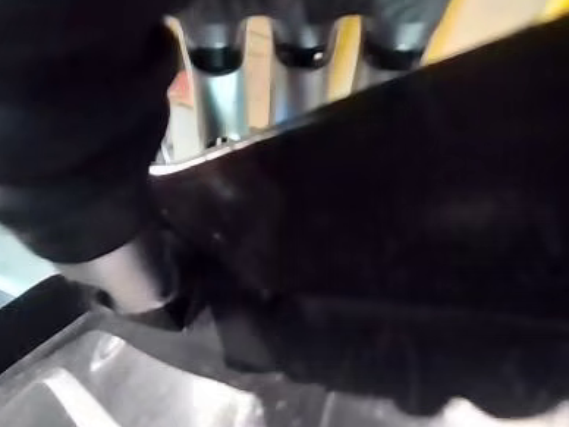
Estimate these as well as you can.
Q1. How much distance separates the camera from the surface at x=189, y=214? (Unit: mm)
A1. ~96 mm

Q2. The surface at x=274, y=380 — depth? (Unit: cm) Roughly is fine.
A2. ~10 cm

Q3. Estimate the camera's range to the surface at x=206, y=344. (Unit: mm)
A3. ~116 mm

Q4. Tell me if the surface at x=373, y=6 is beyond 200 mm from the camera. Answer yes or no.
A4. No

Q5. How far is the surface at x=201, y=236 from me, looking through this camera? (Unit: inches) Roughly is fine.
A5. ~4 in

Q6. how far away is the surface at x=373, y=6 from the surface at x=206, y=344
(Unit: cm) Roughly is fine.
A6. ~8 cm

